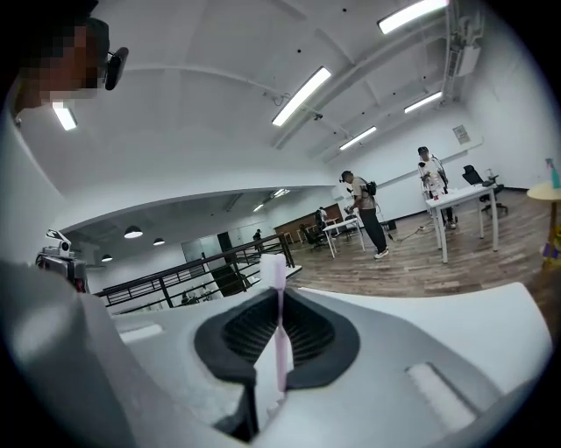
Order the spot at pixel (x=379, y=232) and the spot at pixel (x=246, y=139) by distance to the camera: which is closest? Answer in JSON.
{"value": "spot at pixel (x=379, y=232)"}
What is the distance between the camera and the spot at pixel (x=212, y=192) (feet)? Answer in JSON.
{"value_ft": 7.7}
How far apart are the spot at pixel (x=379, y=232) and the spot at pixel (x=216, y=168) in real space, point to point (feet)? Answer in JSON.
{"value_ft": 11.1}
Who's closer to the camera, the spot at pixel (x=323, y=263) or the spot at pixel (x=209, y=163)? Answer in JSON.
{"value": "spot at pixel (x=209, y=163)"}
What is the depth value of the spot at pixel (x=202, y=196) (feet)? Answer in JSON.
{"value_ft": 7.6}
